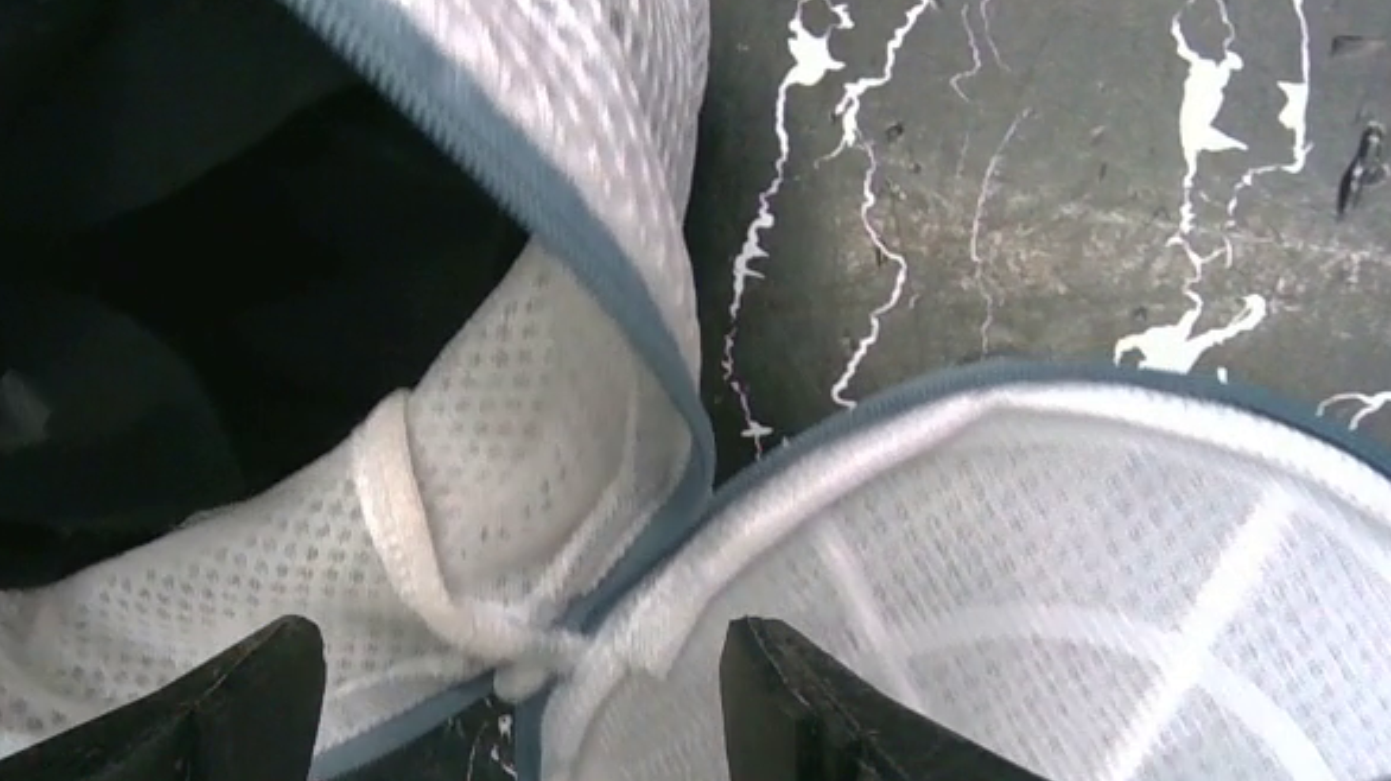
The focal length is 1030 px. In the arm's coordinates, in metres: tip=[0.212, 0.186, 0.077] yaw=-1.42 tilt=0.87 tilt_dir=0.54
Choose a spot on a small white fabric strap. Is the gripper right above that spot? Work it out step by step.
Small white fabric strap: at (423, 532)
Spot straight below the gripper: (574, 612)
Offset right in the picture: about -0.017 m
Offset up in the picture: about 0.014 m
Picture right, in the arm's axes = (cos(yaw), sin(yaw)) = (cos(-1.42), sin(-1.42)) = (0.150, -0.989)
Picture up, in the arm's axes = (-sin(yaw), cos(yaw)) = (0.989, 0.150)
Move = offset right * picture right + offset up * picture up = -0.017 * (0.150, -0.989) + 0.014 * (0.989, 0.150) = (0.011, 0.019) m
Target = tip + move = (0.212, 0.186) + (0.011, 0.019) = (0.223, 0.205) m
Length of the move = sqrt(0.011^2 + 0.019^2) = 0.022 m
Lined up (within 0.02 m)? 0.022 >= 0.02, so no
